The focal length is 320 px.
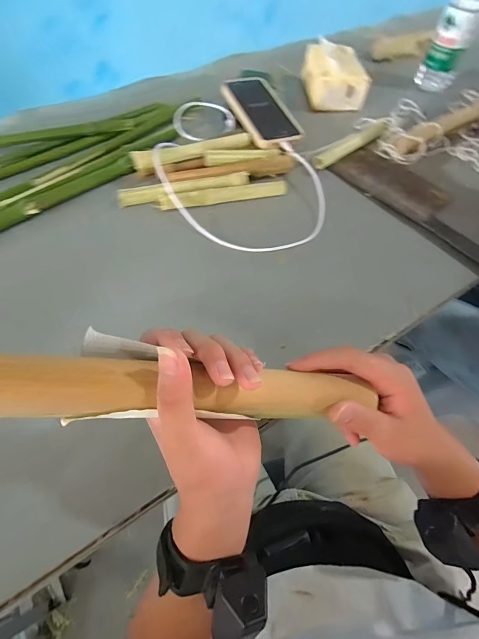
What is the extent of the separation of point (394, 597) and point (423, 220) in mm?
442

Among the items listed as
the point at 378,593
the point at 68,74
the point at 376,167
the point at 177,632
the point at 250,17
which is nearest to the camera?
the point at 177,632

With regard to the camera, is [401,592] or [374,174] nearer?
[401,592]

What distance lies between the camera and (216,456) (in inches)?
8.00

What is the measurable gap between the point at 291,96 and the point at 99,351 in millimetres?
656

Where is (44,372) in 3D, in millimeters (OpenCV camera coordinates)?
(-108, 29, 179)

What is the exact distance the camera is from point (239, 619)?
20.2cm

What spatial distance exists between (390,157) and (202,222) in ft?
1.126

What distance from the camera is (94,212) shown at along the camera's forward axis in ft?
1.523

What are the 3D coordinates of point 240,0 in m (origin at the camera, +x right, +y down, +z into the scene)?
(0.002, -1.067, 1.078)

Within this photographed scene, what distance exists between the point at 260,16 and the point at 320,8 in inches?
26.81

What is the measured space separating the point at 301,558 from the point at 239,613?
0.172 m

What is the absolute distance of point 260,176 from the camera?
0.497 m

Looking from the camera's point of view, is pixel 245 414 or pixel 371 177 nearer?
pixel 245 414

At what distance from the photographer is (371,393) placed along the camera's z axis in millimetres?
253

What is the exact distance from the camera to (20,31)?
3.043 feet

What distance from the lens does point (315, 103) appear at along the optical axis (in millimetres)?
607

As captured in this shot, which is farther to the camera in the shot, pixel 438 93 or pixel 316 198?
pixel 438 93

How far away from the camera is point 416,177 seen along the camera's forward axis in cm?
49.6

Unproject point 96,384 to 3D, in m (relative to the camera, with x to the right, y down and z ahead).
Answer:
(-0.083, 0.038, 0.188)

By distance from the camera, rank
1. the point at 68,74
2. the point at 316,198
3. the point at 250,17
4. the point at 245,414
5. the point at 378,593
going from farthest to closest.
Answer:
1. the point at 250,17
2. the point at 68,74
3. the point at 316,198
4. the point at 378,593
5. the point at 245,414

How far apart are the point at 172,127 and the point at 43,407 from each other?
0.521 m

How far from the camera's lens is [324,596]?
324 millimetres
